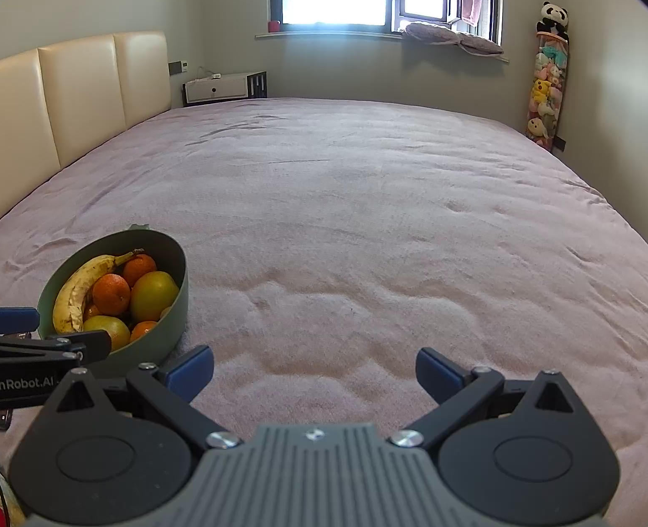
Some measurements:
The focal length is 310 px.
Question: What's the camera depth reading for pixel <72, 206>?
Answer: I'd estimate 60.3 centimeters.

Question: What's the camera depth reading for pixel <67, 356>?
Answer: I'd estimate 10.0 centimeters.

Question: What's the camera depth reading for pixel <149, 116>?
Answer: I'd estimate 137.8 centimeters.

